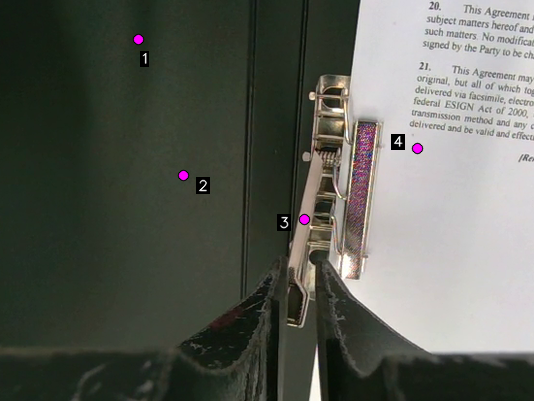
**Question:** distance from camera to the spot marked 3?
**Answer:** ~7 inches

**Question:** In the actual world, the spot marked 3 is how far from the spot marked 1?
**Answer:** ~4 inches

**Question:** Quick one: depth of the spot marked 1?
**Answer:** ~7 inches

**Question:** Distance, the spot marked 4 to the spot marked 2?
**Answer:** ~4 inches

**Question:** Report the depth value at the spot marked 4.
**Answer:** ~7 inches

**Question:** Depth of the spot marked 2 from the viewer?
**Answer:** ~7 inches

